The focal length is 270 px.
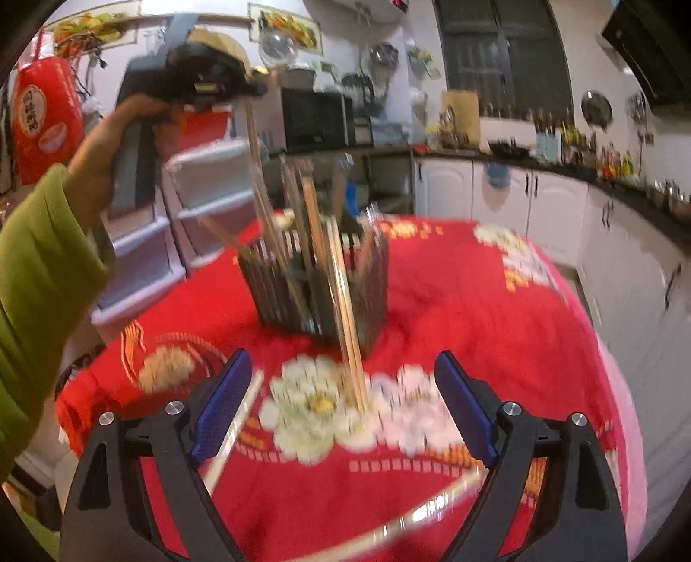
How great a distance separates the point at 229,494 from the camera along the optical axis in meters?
0.158

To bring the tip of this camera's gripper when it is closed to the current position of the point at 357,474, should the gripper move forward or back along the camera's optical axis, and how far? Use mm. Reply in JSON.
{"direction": "forward", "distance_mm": 47}

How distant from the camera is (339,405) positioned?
246 millimetres

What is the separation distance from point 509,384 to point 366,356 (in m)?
0.167

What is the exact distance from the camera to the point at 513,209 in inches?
56.38

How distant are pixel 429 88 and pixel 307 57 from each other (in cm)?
118.6

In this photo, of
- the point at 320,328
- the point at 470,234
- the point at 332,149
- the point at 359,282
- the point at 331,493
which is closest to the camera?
the point at 331,493

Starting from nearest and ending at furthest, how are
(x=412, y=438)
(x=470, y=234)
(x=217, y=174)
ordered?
(x=412, y=438) < (x=470, y=234) < (x=217, y=174)

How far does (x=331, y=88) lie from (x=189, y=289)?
1.601m

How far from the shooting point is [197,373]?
0.289m

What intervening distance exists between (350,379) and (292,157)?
86.4 cm

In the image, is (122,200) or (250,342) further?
(250,342)

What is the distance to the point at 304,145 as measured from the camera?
3.053 ft

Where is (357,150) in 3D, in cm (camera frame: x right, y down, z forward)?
(6.8, -65.3, 118.3)

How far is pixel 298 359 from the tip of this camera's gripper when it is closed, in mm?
191

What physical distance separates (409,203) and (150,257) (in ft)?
5.498

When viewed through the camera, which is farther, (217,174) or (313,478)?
(217,174)

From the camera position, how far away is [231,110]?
37.01 inches

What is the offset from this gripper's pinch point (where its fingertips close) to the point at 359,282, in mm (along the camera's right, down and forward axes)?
(14, -38, 125)

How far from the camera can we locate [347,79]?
3.632ft

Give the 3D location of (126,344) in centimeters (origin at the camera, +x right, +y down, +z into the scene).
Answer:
(-37.4, 10.4, 33.4)

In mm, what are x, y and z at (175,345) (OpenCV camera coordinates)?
(-254, 92, 335)

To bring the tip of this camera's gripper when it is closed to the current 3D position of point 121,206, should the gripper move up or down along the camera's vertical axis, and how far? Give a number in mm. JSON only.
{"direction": "up", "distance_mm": 94}

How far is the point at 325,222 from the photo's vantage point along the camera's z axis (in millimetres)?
264

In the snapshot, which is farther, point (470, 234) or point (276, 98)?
point (276, 98)

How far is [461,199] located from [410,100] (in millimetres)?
923

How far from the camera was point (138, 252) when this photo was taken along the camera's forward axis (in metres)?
0.584
